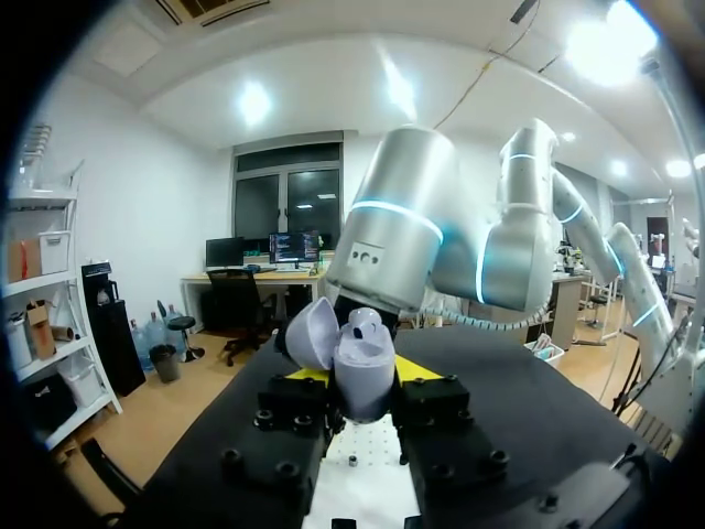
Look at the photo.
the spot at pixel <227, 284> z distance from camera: 1660 mm
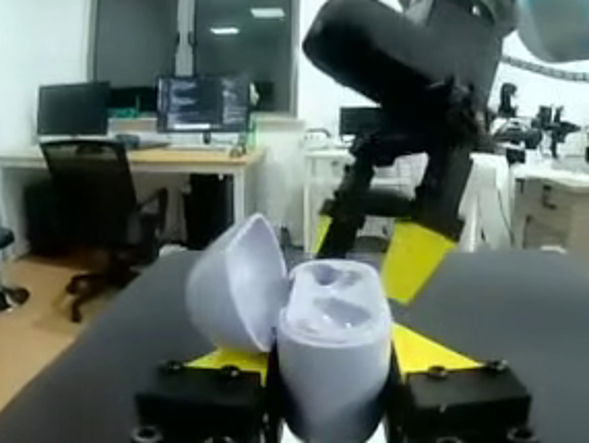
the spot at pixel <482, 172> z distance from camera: 1112 mm
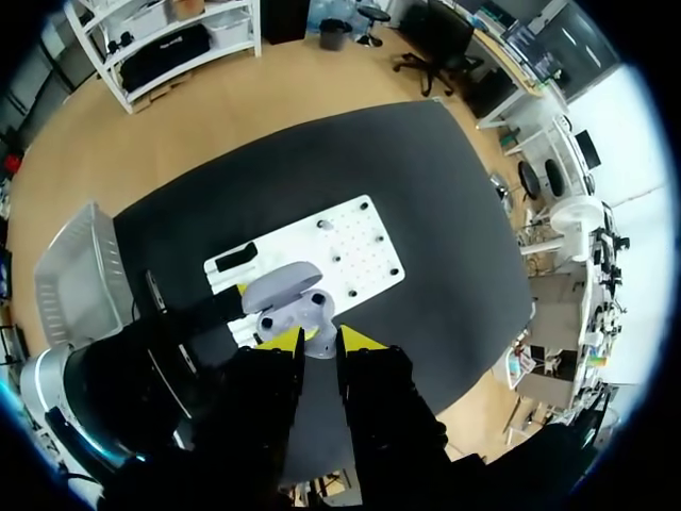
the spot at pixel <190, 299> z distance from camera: 313 mm
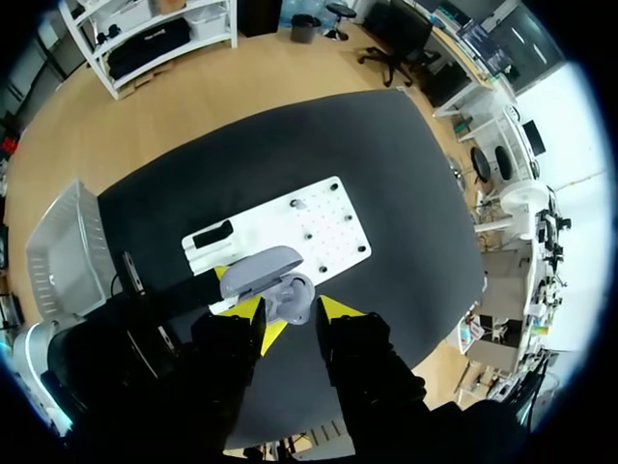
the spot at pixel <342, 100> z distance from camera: 405 mm
